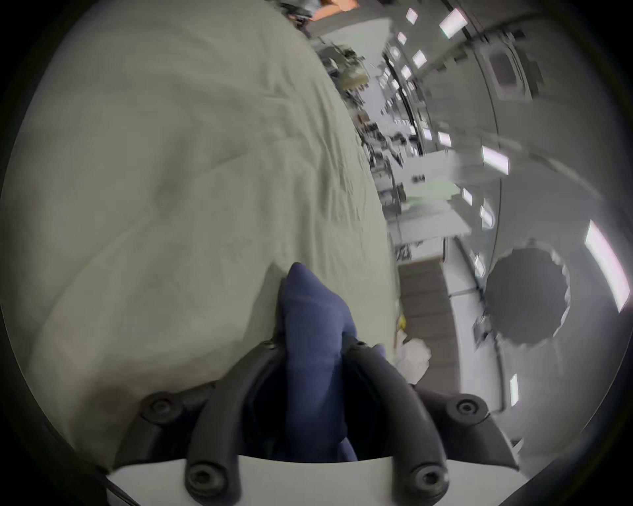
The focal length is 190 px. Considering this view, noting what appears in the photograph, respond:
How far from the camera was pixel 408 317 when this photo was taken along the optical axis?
3.316 feet

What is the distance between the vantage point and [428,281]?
1.131 metres

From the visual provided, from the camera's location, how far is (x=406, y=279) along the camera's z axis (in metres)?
1.226

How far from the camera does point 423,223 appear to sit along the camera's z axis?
309.9 centimetres

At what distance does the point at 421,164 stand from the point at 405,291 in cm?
565.5

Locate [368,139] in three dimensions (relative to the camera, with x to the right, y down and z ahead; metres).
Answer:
(1.125, -2.482, 3.486)

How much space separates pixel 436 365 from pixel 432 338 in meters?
0.163

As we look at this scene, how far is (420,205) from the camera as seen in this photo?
368.8cm

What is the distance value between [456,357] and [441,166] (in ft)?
20.662

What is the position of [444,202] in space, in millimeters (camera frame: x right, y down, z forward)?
(2843, -1144, 3442)

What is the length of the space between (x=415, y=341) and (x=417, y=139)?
4.177 metres

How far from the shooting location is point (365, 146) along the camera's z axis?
11.443 ft

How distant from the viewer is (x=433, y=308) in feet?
3.192

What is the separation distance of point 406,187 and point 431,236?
1861 millimetres

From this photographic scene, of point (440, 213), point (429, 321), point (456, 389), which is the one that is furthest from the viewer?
point (440, 213)

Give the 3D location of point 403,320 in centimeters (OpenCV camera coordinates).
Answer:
(48.1, 37.5, 92.3)

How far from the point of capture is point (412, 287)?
3.795ft

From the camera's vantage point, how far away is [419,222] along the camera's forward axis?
10.421ft

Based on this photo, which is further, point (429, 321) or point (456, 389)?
point (429, 321)

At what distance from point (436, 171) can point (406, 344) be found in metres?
6.240

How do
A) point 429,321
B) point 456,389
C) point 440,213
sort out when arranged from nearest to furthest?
1. point 456,389
2. point 429,321
3. point 440,213

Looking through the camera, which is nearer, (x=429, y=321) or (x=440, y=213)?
(x=429, y=321)
